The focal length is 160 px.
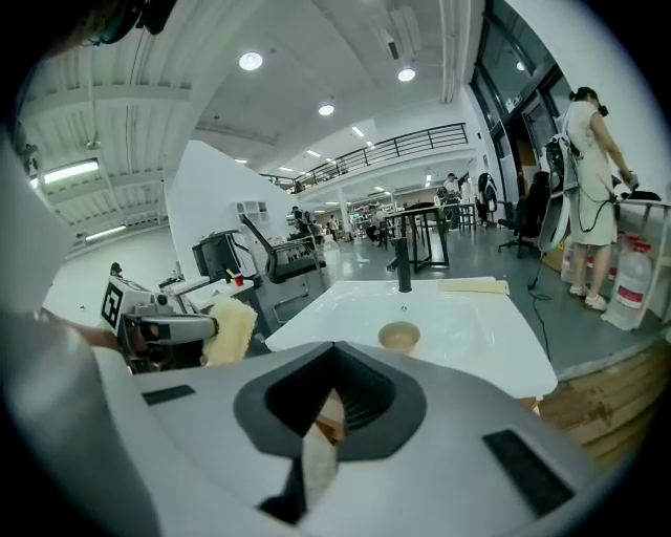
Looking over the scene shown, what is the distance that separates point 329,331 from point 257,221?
4234mm

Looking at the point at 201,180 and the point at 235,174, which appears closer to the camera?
the point at 201,180

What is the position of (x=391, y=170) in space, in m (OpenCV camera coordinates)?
(2.022, -3.371, 5.071)

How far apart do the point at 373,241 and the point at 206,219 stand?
415.9 centimetres

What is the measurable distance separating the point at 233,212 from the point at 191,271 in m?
1.893

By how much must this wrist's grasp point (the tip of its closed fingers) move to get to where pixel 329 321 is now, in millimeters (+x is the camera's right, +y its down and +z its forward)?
(-12, 121, 341)

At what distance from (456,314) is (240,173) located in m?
4.958

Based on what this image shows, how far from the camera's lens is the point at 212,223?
279.8 centimetres

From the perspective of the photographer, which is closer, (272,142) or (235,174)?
(235,174)

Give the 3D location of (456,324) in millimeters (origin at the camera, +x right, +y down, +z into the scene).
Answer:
(286, 147, 305)

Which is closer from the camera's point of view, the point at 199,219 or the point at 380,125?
the point at 199,219

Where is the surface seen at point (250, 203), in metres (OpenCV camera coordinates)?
(-2.238, -1.530, 3.646)

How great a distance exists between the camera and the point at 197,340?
0.150m

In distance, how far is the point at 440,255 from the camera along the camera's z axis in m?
2.256

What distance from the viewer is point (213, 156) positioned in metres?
2.749

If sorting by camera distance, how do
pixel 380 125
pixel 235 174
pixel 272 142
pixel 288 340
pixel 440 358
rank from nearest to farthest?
pixel 440 358
pixel 288 340
pixel 235 174
pixel 380 125
pixel 272 142

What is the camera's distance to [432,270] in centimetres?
180.2

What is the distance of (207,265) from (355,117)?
6988 mm

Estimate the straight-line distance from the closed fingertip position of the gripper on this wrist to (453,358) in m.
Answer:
0.289

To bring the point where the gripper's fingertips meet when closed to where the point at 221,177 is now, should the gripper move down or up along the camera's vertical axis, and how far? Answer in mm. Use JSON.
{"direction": "up", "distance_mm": 2105}

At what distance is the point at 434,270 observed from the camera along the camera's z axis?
178.8 cm

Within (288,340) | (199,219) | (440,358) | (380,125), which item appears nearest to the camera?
(440,358)

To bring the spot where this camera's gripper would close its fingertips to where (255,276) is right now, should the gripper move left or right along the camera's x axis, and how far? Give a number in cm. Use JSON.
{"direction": "left", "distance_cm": 138.8}

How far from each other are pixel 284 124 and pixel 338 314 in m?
7.825

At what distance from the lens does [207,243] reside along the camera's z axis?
2.006 meters

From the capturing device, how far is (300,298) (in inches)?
72.46

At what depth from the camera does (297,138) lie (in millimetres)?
5968
